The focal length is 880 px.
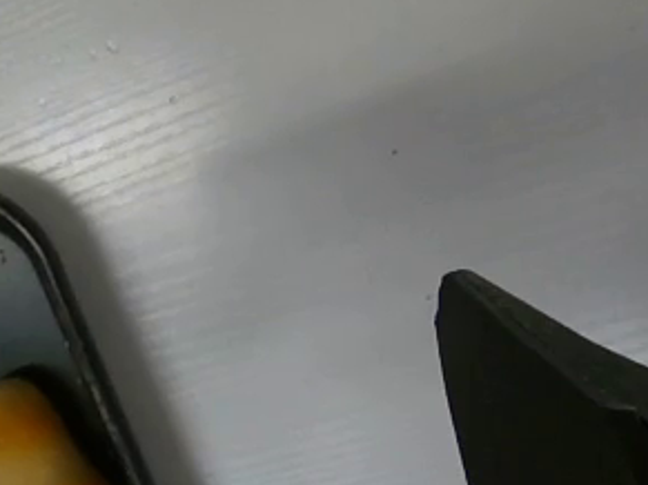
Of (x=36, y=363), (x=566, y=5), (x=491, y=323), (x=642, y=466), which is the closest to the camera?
(x=642, y=466)

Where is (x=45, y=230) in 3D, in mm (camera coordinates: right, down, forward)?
(-90, -4, 274)

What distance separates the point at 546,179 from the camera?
268 millimetres

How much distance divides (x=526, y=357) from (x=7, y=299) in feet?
0.688

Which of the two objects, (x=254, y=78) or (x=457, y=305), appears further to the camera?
(x=254, y=78)

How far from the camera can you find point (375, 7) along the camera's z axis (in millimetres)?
260

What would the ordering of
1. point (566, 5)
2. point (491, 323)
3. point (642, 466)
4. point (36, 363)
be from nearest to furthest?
1. point (642, 466)
2. point (491, 323)
3. point (566, 5)
4. point (36, 363)

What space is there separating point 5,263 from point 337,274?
4.20 inches

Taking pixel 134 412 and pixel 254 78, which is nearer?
pixel 254 78

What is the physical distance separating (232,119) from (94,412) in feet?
0.322

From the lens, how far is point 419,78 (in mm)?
263

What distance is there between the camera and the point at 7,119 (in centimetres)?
26.8

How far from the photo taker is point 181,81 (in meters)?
0.265

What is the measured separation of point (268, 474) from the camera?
0.288 meters

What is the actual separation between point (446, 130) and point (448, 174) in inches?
0.53

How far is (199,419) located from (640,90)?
16.8 centimetres

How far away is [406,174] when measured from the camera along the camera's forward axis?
0.269m

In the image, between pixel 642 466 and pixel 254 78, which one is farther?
pixel 254 78

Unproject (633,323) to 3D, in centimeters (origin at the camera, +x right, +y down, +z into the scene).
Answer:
(9.2, 2.4, 27.6)

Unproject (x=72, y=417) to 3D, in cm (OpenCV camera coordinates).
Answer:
(-8.2, 5.7, 28.3)

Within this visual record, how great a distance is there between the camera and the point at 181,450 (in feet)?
0.941

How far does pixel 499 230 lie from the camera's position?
27.1 centimetres

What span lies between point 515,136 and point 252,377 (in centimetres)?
11.0
